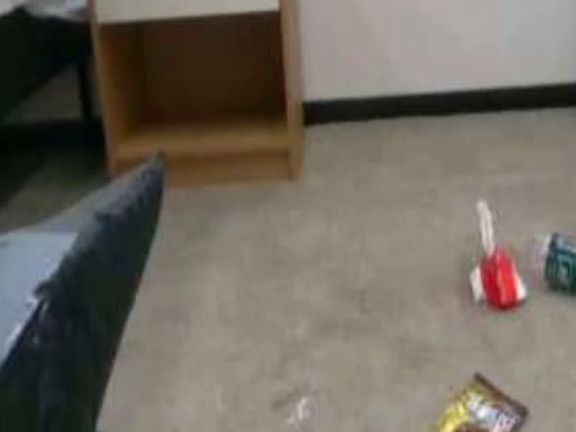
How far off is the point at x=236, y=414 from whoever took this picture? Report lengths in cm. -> It's roughly 86.5 centimeters from the lens.
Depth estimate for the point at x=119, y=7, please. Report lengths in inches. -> Depth: 54.7 inches.
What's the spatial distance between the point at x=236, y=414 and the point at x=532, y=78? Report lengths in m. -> 1.170 meters
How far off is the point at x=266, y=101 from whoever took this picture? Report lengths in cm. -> Depth: 170.6 centimeters.
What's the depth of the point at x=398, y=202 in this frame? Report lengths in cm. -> The camera is 132.5 centimeters from the point at x=398, y=202.
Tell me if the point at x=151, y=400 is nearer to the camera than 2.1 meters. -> yes
